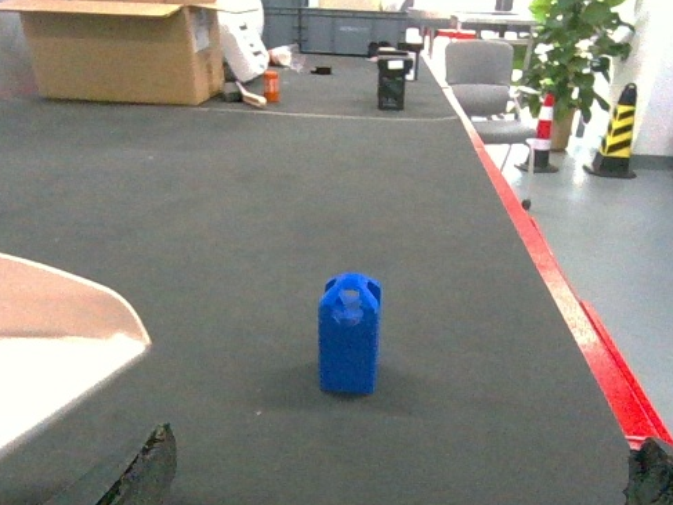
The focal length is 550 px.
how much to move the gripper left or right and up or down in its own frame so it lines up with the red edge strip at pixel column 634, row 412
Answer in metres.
right by 0.214 metres, down by 0.215 metres

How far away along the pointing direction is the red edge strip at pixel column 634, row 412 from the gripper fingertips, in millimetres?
276 millimetres

